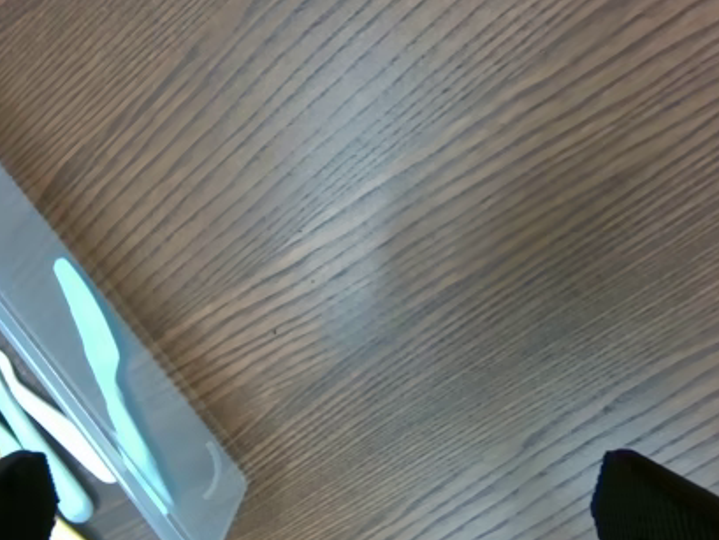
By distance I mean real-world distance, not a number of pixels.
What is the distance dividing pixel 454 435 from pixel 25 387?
0.275m

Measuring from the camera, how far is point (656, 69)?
0.284 m

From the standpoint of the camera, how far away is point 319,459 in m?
0.344

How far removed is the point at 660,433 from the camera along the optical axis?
314 mm

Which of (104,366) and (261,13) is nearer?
(261,13)

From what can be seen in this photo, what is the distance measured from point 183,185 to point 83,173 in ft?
0.216

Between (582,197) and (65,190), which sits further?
(65,190)

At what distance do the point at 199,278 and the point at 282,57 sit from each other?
0.135 m

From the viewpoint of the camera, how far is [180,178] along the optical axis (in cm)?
32.6

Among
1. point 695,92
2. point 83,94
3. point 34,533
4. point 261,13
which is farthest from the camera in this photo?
point 83,94

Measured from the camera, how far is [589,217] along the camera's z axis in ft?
0.985

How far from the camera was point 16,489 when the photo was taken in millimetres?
81

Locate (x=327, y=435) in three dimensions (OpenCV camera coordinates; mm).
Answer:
(-19, 99, 341)

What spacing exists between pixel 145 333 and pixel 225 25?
0.188 meters

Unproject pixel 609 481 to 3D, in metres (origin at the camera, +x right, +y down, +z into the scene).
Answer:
(0.040, 0.034, 0.095)

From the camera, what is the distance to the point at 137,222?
33.4 cm

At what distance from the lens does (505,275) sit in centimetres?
31.1

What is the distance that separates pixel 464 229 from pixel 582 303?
7.2 cm

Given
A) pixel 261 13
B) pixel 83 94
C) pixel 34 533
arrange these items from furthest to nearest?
pixel 83 94
pixel 261 13
pixel 34 533

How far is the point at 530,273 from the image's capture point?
309 mm

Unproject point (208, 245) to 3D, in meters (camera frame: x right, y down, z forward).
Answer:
(-0.089, -0.014, 0.331)

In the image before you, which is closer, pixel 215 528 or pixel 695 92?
pixel 695 92

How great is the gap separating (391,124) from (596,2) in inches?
4.46
